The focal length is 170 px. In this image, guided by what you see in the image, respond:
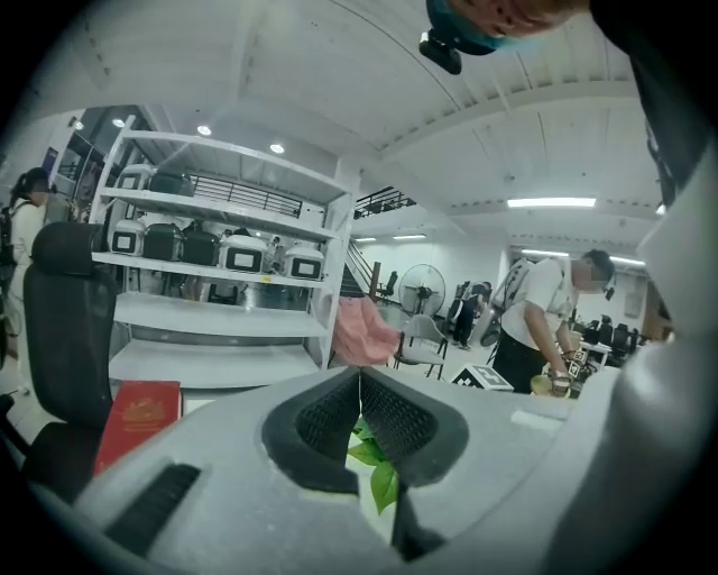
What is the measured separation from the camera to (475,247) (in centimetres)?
389.7

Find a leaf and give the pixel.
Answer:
(376, 473)

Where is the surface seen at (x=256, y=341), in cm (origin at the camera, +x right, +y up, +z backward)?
(-115.8, -66.5, -168.5)

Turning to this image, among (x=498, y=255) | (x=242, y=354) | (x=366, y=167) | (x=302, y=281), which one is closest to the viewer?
(x=302, y=281)

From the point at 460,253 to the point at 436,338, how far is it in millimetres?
3390

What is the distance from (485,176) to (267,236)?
3.07 metres

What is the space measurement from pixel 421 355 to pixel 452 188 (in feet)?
9.20

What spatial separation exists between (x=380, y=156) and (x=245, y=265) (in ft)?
7.28

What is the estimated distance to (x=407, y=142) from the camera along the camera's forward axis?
162.8cm

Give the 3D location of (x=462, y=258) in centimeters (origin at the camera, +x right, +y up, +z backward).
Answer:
(280.6, 65.8, -413.7)

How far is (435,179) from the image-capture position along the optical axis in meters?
2.43

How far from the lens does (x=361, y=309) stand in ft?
7.07

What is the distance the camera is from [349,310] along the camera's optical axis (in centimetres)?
199.1

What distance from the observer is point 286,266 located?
123.6 centimetres

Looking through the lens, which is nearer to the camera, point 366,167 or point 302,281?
point 302,281

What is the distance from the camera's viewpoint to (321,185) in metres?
1.35

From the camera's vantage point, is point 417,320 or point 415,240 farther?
point 415,240

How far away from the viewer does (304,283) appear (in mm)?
1260
